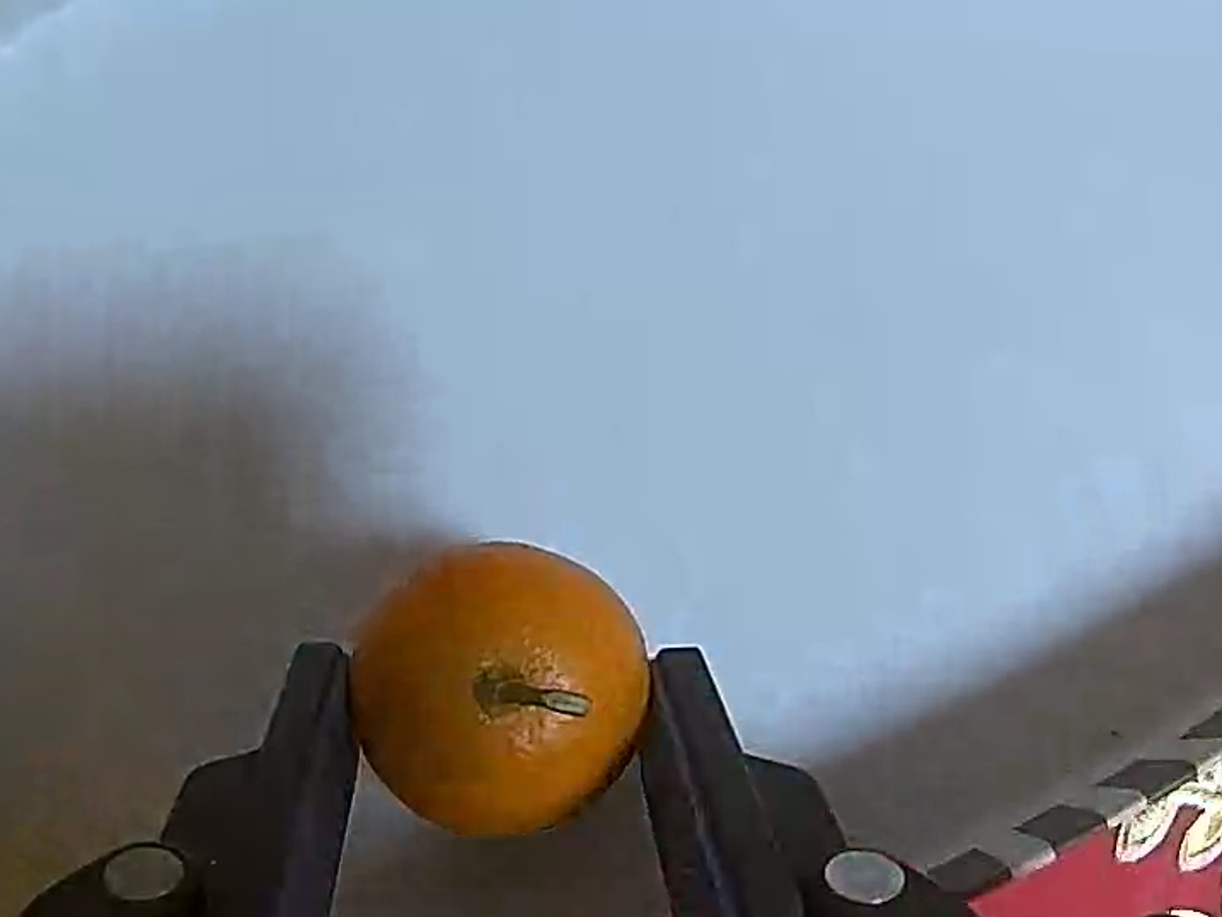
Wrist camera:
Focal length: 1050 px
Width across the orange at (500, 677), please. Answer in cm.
3.3cm, roughly.

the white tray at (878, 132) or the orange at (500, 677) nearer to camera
The orange is closer.

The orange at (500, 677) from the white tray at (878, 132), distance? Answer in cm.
approx 10.4cm

